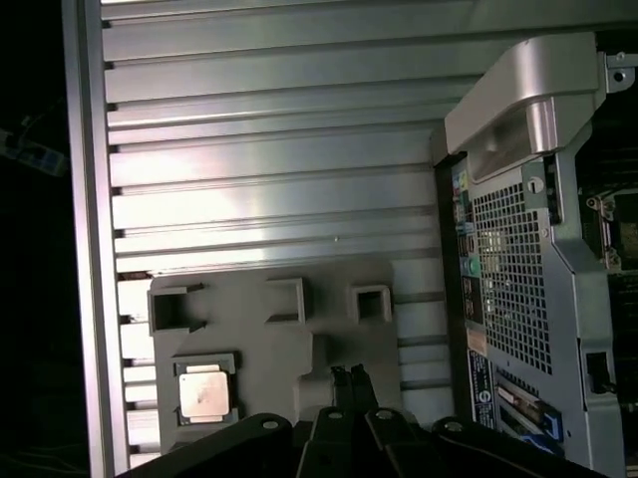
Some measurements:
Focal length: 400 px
<question>Tell me how far it is between the grey fixture plate at (259, 350) and the cpu at (201, 392). I need it in inches. Just the number.</question>
<answer>2.4</answer>
<question>How far does the cpu at (201, 392) lie from the point of view of this shot (inches)? Just the number.</question>
<answer>13.3</answer>
<question>Distance of the surface at (294, 106) from the lens (inches)? Just the number.</question>
<answer>14.3</answer>
<question>Given 7 in, is the grey fixture plate at (259, 350) nearer the camera than that?</question>
<answer>no</answer>
<question>what is distance of the surface at (234, 168) to the camera
I need it in inches. Just the number.</question>
<answer>14.3</answer>
<question>Is the camera more than 7 in away from the surface at (171, 215)?</question>
<answer>yes</answer>
<question>For this image, determine the depth of the surface at (174, 254). I need it in inches. Just the number.</question>
<answer>14.3</answer>
<question>I'm trying to tell which is farther from the camera, the surface at (153, 146) or the surface at (554, 57).</question>
<answer>surface at (153, 146)</answer>
